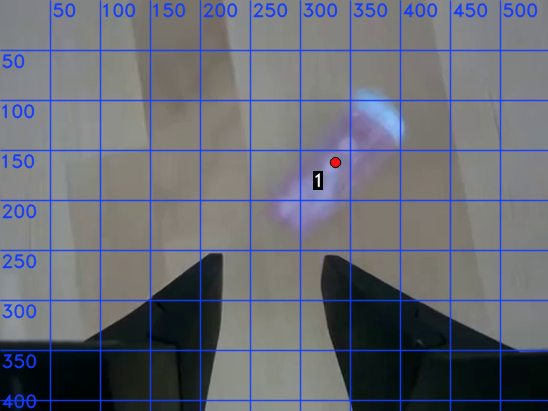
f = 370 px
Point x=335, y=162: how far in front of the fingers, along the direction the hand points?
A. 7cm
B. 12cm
A
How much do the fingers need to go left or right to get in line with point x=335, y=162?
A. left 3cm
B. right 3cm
B
